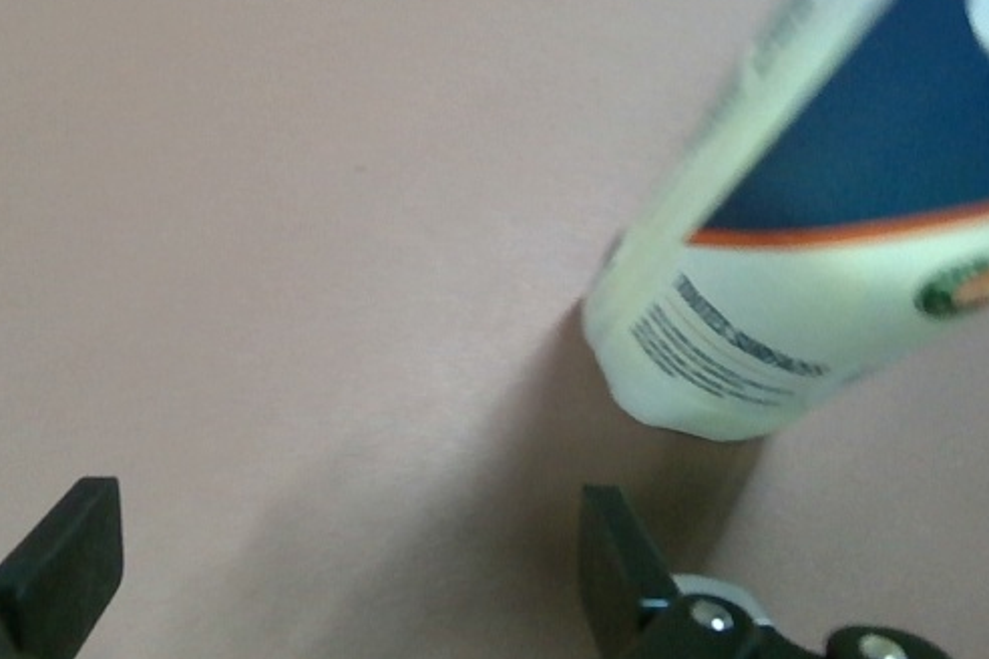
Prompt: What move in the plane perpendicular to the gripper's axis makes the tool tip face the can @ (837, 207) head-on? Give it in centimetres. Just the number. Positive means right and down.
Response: (8.9, -6.9)

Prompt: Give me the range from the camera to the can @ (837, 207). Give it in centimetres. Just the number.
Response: 14.0

